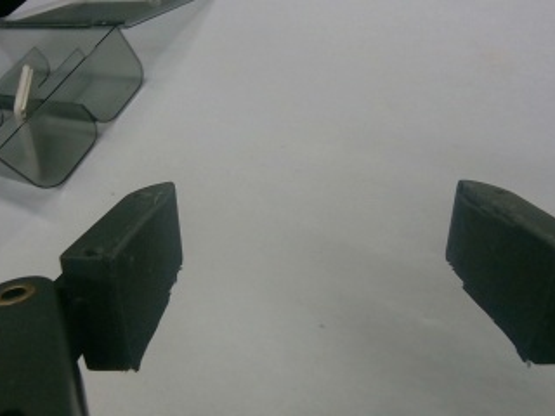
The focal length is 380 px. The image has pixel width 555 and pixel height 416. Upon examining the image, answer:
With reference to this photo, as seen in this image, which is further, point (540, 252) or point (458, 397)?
point (458, 397)

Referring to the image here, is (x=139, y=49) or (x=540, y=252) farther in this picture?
(x=139, y=49)

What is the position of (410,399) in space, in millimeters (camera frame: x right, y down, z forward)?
(47, 68, 132)

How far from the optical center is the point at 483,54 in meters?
0.211

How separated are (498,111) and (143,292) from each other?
0.189m

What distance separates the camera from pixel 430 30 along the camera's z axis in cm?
23.6

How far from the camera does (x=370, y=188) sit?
0.185m

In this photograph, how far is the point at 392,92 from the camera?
0.215 m

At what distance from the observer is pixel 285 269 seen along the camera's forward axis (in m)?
0.174

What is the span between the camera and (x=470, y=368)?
5.19 inches

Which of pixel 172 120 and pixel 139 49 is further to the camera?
pixel 139 49

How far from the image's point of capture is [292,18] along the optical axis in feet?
0.951

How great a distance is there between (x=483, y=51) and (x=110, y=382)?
0.260m

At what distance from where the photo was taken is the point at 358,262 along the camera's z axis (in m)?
0.166

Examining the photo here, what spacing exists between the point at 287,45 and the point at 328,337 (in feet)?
0.680

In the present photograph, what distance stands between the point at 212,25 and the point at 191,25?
0.076ft

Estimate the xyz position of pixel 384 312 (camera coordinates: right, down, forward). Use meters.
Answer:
(0.043, 0.042, 0.151)

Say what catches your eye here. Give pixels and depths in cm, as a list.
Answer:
- card [23,89]: 25.0 cm
